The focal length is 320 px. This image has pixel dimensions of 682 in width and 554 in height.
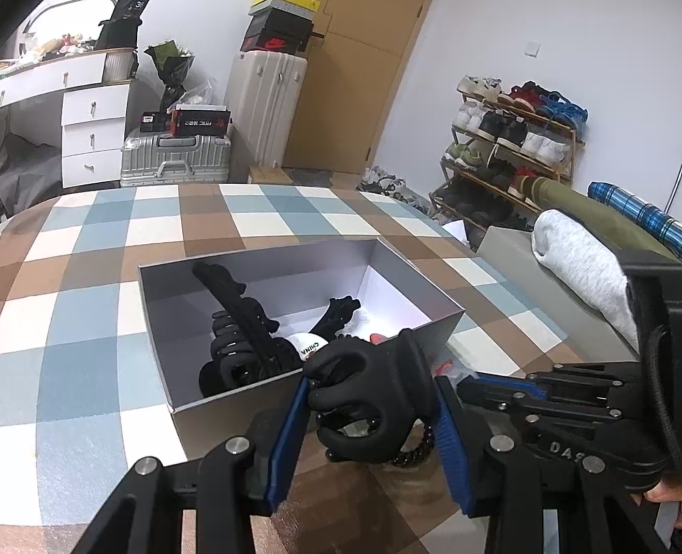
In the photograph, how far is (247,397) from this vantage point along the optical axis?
0.116 meters

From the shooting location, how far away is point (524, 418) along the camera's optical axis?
0.136 metres

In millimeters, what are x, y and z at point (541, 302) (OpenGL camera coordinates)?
(283, -31, -387)

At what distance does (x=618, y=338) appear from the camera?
285 mm

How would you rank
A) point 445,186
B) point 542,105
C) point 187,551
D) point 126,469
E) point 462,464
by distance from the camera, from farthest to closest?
1. point 445,186
2. point 542,105
3. point 126,469
4. point 187,551
5. point 462,464

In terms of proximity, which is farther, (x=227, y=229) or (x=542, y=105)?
(x=542, y=105)

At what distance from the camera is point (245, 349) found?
0.148 m

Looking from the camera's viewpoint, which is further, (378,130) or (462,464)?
(378,130)

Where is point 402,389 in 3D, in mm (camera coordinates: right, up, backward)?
(20, -38, -101)

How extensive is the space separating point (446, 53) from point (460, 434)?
2369 mm

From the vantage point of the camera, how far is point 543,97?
106.2 cm

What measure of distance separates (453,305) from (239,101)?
4.895 ft

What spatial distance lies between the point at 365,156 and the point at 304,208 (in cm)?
213.1

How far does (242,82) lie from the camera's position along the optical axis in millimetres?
1269

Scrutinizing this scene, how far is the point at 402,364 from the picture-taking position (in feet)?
0.343

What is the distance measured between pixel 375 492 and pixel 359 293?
0.546 ft

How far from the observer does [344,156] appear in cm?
228.9

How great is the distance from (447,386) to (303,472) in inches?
3.81

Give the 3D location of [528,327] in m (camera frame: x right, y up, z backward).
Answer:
(0.226, -0.058, -0.334)

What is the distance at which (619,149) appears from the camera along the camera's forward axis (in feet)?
3.120

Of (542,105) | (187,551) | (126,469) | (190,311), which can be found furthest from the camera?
(542,105)

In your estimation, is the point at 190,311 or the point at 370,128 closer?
the point at 190,311

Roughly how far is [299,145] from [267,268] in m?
2.082
